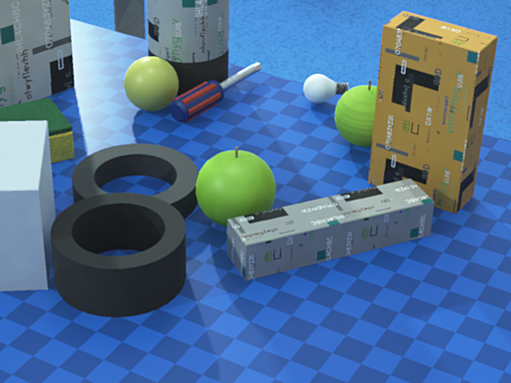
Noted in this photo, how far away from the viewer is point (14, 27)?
113.3 cm

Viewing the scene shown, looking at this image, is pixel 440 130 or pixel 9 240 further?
pixel 440 130

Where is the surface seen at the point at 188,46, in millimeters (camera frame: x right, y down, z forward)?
(-70, -152, 1179)

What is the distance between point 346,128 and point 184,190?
19.0 centimetres

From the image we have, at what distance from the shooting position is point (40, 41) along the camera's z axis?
1.163m

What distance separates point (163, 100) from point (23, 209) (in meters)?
0.310

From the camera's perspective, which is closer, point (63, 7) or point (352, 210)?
point (352, 210)

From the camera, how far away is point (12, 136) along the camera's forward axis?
93.5 centimetres

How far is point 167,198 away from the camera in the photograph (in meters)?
0.997

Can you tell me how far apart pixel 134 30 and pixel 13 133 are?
1.561 m

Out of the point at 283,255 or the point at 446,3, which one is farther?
the point at 446,3

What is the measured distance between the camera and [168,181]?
3.483ft

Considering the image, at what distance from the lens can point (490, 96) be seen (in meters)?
2.930

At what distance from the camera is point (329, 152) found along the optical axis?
3.670 feet

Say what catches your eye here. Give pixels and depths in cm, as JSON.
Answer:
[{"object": "box", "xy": [431, 107], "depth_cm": 99.2}, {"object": "screwdriver", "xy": [206, 96], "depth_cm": 116.7}]

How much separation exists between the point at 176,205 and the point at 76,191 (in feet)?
0.301

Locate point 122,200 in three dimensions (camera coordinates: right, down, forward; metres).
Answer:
(-0.112, 0.008, 0.948)

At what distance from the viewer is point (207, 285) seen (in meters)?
0.931
